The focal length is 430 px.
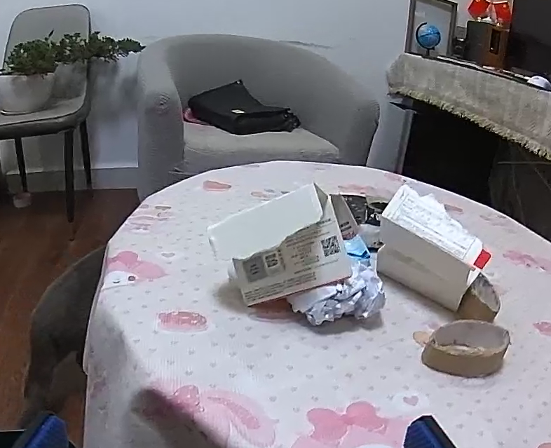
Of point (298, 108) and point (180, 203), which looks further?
point (298, 108)

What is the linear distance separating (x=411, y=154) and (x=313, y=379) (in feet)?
5.199

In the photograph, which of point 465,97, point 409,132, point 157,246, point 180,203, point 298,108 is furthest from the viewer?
point 409,132

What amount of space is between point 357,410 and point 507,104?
121.7cm

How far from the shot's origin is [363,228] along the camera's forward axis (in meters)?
0.355

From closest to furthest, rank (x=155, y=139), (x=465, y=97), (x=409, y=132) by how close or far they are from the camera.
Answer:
(x=155, y=139) → (x=465, y=97) → (x=409, y=132)

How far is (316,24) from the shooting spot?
166.1cm

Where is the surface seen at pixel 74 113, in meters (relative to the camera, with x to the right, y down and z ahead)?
(-0.632, -0.380, 1.257)

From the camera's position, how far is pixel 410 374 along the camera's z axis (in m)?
0.232

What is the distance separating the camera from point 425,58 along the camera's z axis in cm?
155.4

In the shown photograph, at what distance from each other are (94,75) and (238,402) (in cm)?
170.8

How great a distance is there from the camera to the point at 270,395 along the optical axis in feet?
0.675

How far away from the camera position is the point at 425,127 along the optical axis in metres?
1.626

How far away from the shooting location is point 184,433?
0.202 metres

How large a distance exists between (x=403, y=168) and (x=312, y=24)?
695 millimetres

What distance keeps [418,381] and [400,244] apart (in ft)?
0.341

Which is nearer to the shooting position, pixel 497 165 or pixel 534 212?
pixel 534 212

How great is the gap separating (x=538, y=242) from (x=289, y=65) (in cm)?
125.5

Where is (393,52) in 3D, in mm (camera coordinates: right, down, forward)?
(527, -769, 1760)

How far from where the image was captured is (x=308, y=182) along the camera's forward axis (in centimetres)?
50.7

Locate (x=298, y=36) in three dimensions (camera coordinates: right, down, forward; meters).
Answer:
(0.110, -0.785, 1.673)

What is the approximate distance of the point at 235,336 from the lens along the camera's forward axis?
24.6 centimetres
